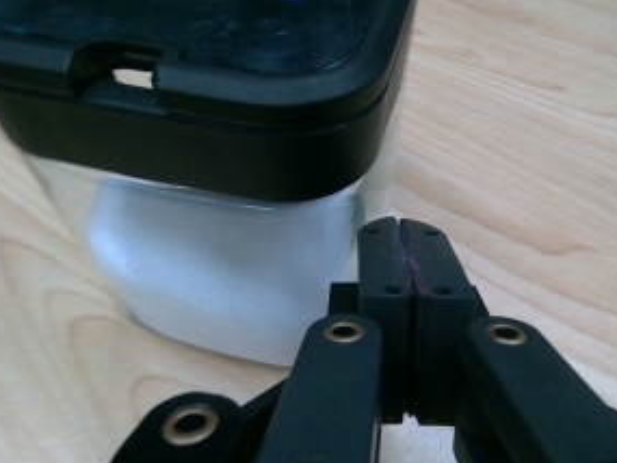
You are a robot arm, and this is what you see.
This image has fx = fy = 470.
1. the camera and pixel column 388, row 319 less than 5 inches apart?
yes
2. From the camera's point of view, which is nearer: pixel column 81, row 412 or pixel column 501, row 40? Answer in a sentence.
Pixel column 81, row 412 and pixel column 501, row 40 differ in depth, and the closer of them is pixel column 81, row 412.
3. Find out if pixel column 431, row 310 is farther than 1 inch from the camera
yes
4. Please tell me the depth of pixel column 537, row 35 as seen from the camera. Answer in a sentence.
The estimated depth of pixel column 537, row 35 from the camera is 10.3 inches.
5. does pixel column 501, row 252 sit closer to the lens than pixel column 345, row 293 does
no
